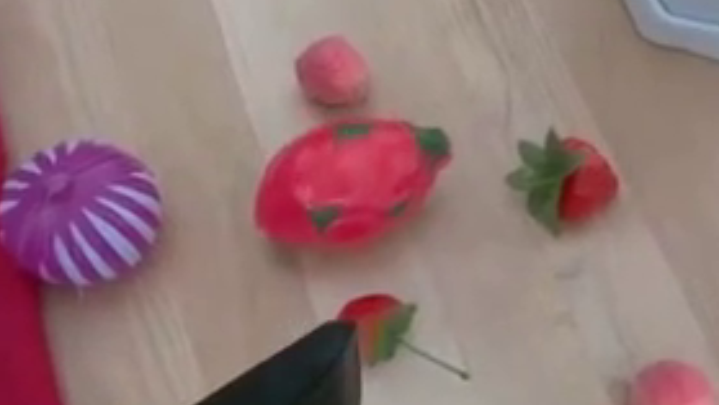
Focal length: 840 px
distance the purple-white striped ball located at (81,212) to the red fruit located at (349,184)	93 mm
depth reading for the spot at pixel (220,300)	332 mm
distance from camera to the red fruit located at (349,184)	307 mm
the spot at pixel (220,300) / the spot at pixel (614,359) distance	155 mm
